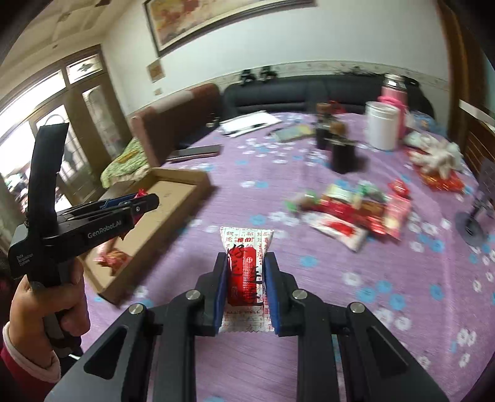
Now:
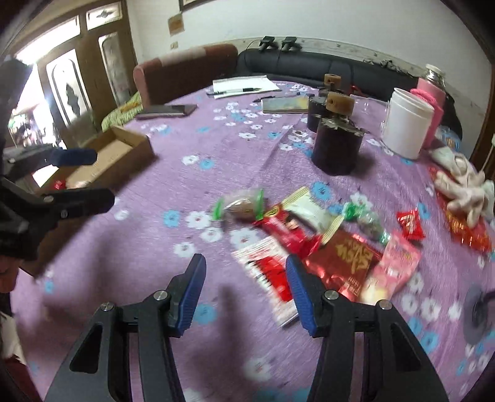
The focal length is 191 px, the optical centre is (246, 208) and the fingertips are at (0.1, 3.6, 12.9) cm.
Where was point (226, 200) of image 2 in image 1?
[293, 200]
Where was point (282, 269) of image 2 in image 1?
[340, 223]
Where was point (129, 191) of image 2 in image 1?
[208, 213]
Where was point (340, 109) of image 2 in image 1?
[339, 131]
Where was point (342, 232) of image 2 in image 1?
[362, 200]
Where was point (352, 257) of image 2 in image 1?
[372, 208]
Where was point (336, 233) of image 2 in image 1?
[360, 201]
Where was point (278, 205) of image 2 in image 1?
[323, 195]
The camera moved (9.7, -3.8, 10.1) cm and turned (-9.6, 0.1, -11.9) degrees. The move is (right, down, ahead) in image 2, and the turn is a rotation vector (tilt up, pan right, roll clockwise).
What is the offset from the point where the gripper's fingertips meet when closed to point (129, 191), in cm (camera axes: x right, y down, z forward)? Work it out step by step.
Same point in image 1: (208, 213)
Lens distortion: too large to triangulate
Depth ~ 22.6 cm
Right of the camera ~ -16.1 cm
Down from the camera ~ -2.3 cm
Offset = (right, down, depth) - fingertips = (-16.1, -2.3, 22.6) - (0.1, 3.6, 12.9) = (-16.2, -5.9, 9.7) cm
Is that point where the fingertips would close? no
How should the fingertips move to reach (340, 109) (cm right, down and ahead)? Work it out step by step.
Same point in image 1: (339, 131)
Lens distortion: too large to triangulate
Depth ~ 17.7 cm
Right of the camera ~ 10.8 cm
Down from the camera ~ -11.3 cm
Offset = (right, down, depth) - fingertips = (10.8, -11.3, 17.7) - (0.1, 3.6, 12.9) = (10.7, -14.9, 4.8) cm
Is that point where the fingertips would close? no
